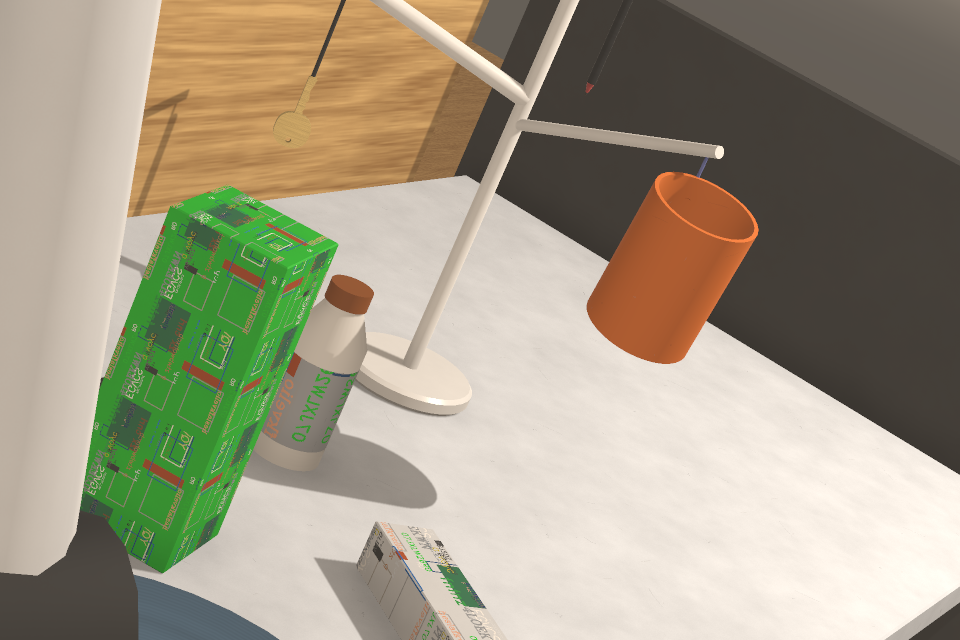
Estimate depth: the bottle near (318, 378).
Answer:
about 1.48 meters
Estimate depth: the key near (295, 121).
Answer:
about 1.62 meters
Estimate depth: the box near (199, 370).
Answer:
about 1.28 meters
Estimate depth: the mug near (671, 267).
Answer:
about 1.46 meters
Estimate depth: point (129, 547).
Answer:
about 1.32 meters
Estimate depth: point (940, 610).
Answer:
about 1.79 meters
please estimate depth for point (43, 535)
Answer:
about 0.84 meters
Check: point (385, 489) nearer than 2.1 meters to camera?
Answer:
yes
